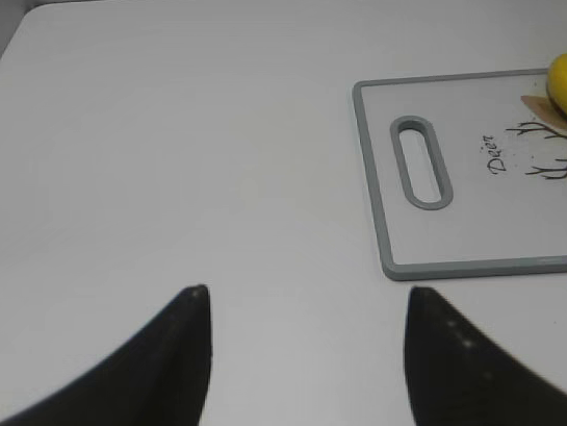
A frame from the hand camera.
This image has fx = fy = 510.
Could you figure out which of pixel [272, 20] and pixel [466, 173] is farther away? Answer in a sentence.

Comparing pixel [466, 173] and pixel [272, 20], the more distant object is pixel [272, 20].

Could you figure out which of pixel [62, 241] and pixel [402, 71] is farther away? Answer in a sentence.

Comparing pixel [402, 71] and pixel [62, 241], the more distant object is pixel [402, 71].

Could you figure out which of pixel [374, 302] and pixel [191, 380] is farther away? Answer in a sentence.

Comparing pixel [191, 380] and pixel [374, 302], the more distant object is pixel [374, 302].

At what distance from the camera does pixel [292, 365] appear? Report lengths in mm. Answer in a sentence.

Pixel [292, 365] appears at a camera distance of 348 mm.

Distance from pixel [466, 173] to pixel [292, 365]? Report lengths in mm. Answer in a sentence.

The 3D distance between pixel [292, 365] and pixel [466, 173] comes to 218 mm.

